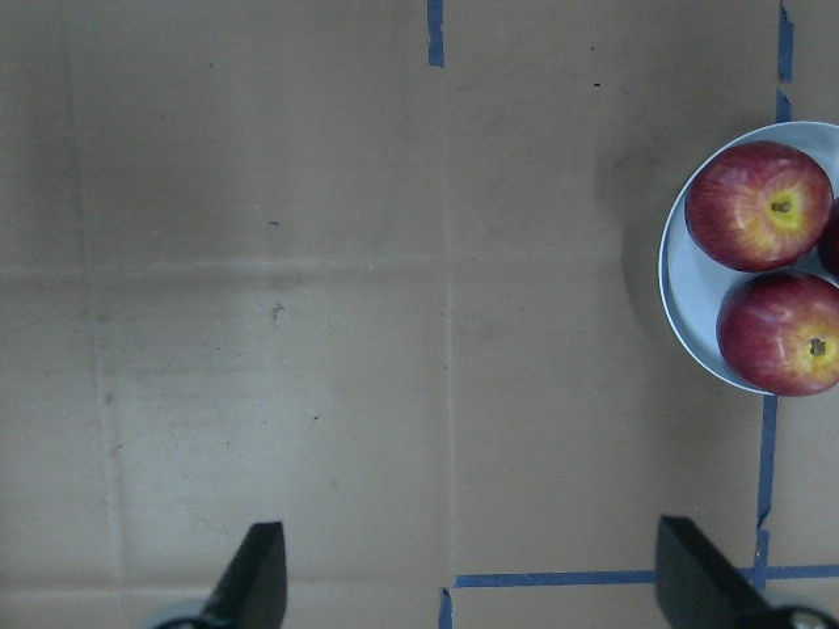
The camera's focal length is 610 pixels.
Quick sanity check: is the apple at (758, 202) closer than 20cm to the end effector tips? Nope.
